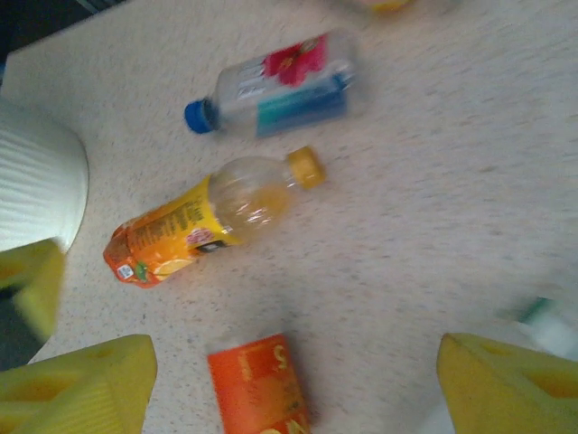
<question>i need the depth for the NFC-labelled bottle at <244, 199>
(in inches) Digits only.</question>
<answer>10.5</answer>
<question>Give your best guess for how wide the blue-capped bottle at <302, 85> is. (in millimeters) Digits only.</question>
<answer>62</answer>
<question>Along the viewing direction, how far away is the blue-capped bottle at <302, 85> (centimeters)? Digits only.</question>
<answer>25.8</answer>
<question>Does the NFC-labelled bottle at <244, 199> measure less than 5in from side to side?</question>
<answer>yep</answer>
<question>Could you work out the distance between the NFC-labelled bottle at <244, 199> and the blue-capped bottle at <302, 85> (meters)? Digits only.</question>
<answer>0.094</answer>
